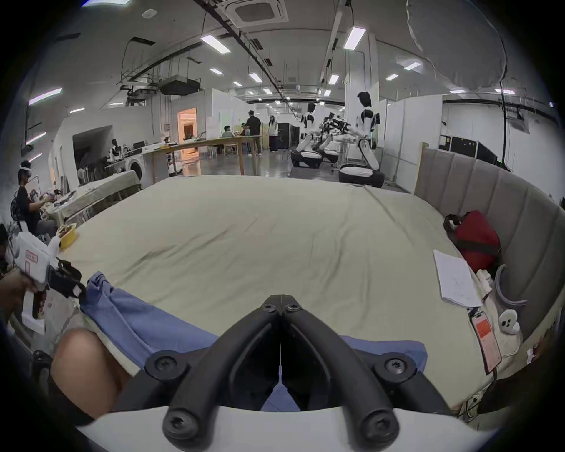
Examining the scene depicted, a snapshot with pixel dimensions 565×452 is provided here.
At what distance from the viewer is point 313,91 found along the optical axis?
625.5 cm

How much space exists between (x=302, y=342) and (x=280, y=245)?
1.226 ft

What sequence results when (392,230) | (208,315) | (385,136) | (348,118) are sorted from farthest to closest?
1. (348,118)
2. (385,136)
3. (392,230)
4. (208,315)

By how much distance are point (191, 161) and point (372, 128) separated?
6039mm

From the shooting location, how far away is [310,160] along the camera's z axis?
3.602 meters

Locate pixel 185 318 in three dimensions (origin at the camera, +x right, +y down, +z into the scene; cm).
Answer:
(-17.5, 16.7, 23.8)

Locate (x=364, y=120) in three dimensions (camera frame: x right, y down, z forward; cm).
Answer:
(114.2, -146.3, 184.1)

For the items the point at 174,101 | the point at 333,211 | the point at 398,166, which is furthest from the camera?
the point at 174,101

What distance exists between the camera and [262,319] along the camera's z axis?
0.265 feet

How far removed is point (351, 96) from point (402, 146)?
328.6 cm

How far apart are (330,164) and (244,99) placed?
19.541 ft

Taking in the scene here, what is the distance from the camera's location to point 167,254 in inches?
15.05

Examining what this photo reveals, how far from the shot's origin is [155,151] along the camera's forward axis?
5.906 feet

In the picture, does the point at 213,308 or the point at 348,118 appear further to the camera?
the point at 348,118

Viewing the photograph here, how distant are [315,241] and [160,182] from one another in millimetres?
1373

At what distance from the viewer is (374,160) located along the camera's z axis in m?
2.185

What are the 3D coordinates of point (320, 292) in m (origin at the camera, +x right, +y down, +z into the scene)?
(0.075, 0.131, 0.310)

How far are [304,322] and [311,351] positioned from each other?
0.017 metres

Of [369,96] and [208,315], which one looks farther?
[369,96]

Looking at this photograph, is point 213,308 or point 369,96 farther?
point 369,96

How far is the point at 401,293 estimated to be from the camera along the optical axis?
0.289 metres

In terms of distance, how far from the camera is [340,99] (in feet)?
19.615

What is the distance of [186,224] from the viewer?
0.529m
